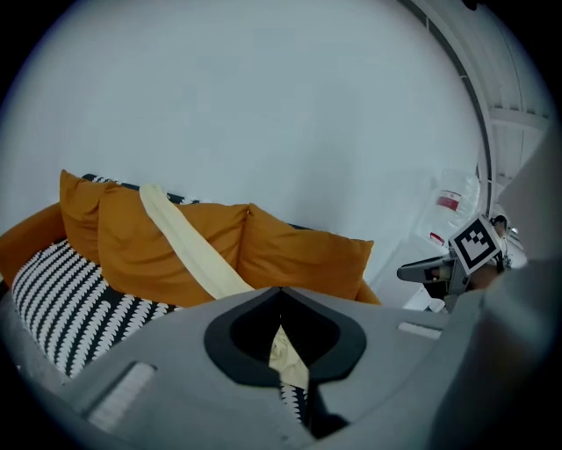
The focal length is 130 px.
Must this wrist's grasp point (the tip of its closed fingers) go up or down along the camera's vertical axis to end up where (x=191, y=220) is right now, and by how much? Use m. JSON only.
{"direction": "up", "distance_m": 0.060}

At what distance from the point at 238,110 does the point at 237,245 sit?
0.459 meters

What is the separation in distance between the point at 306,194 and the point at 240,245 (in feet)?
1.060

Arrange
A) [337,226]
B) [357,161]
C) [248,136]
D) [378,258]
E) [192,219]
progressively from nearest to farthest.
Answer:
[192,219], [248,136], [357,161], [337,226], [378,258]

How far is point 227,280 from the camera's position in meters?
0.320

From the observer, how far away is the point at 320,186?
0.525 meters

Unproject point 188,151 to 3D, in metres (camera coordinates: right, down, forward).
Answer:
(-0.334, -0.260, 0.399)

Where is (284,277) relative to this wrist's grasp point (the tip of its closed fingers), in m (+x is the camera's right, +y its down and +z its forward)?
(0.009, 0.120, 0.294)

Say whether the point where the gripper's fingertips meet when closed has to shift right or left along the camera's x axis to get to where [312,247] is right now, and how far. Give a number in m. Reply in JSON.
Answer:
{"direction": "right", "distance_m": 0.099}

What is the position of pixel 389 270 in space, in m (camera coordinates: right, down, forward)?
(0.778, 0.339, 0.757)

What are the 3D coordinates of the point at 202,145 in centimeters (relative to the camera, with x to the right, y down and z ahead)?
(-27.7, -27.7, 40.0)

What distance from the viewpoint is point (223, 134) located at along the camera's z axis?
39.7 cm

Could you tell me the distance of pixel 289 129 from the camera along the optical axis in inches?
16.56

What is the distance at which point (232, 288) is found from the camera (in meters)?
0.324

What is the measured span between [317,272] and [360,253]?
7.75 inches

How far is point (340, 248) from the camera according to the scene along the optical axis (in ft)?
1.488

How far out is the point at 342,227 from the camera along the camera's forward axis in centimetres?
62.4

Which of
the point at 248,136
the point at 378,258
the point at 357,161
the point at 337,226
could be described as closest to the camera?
the point at 248,136

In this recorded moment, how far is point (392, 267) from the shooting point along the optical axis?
28.94 inches

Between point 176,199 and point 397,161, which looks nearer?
point 176,199

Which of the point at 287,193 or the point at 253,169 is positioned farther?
the point at 287,193

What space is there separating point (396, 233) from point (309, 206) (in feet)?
2.195

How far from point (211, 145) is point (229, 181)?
0.148 meters

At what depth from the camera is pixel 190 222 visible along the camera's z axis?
1.115ft

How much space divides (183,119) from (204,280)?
21.57 inches

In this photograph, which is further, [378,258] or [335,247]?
[378,258]

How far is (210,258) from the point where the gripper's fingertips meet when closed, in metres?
0.271
